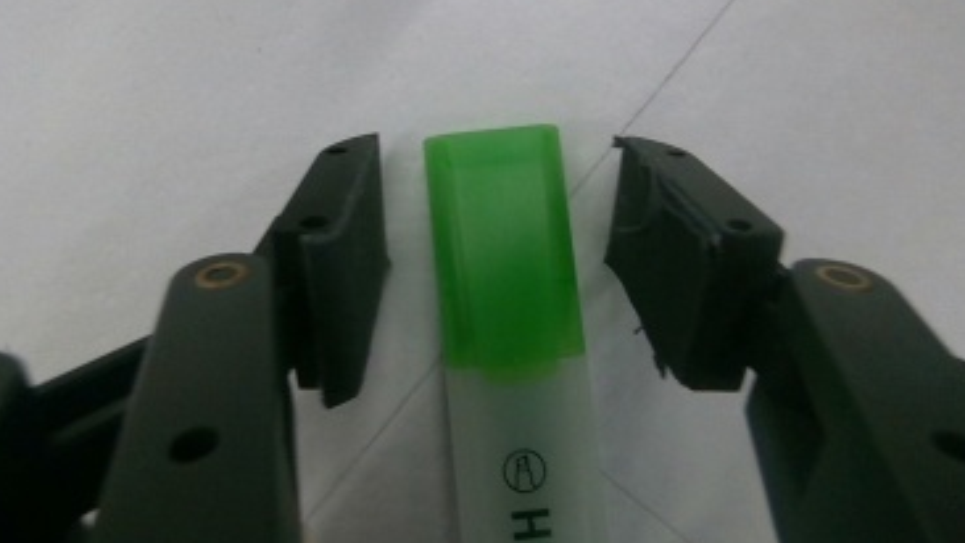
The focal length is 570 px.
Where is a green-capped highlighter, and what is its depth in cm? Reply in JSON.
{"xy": [518, 372], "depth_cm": 9.3}
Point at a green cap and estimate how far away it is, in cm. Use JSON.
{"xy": [494, 170], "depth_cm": 9.5}
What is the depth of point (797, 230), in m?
0.109
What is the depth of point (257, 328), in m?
0.062
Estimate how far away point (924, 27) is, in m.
0.111
